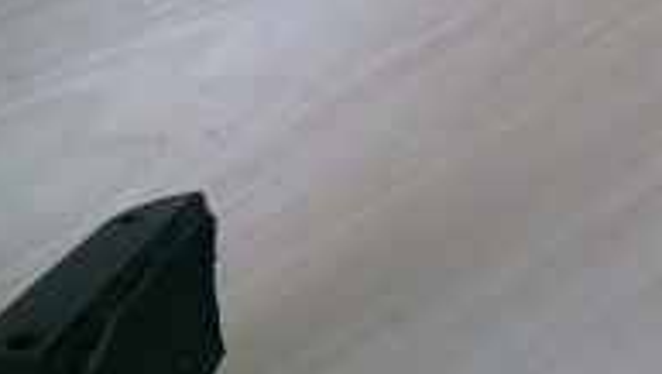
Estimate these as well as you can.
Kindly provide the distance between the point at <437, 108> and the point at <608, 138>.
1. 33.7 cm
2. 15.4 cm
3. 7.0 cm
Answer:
3. 7.0 cm
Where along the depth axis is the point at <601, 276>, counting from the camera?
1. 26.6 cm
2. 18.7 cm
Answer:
1. 26.6 cm
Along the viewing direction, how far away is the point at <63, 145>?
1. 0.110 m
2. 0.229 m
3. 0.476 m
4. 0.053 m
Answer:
2. 0.229 m
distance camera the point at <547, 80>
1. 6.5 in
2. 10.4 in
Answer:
2. 10.4 in
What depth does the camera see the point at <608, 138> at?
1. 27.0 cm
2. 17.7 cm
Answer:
1. 27.0 cm
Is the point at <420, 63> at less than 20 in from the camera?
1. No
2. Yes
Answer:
2. Yes
